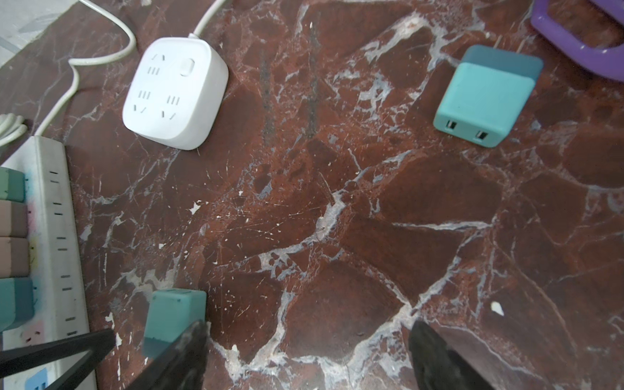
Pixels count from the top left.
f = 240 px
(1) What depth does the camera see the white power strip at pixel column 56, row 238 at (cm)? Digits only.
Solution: 25.6
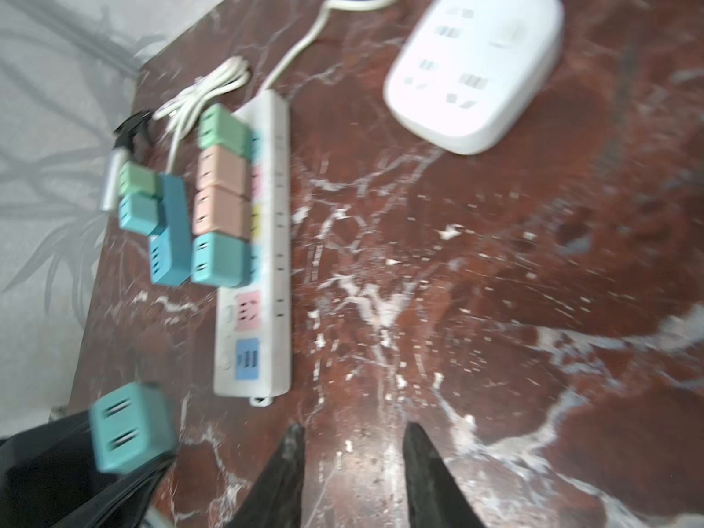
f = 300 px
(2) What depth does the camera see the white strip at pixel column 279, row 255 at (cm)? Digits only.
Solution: 29.6
